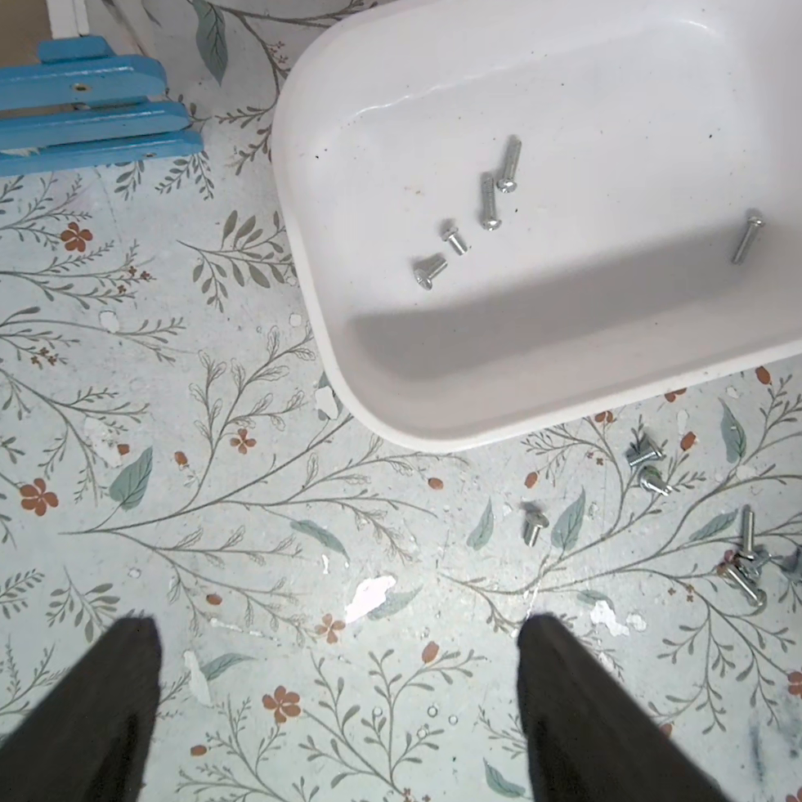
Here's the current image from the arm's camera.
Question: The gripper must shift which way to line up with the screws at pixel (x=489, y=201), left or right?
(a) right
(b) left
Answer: a

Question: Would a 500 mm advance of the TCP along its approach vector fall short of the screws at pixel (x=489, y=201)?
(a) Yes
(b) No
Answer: b

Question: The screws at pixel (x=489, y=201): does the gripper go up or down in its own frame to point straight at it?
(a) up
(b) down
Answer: a

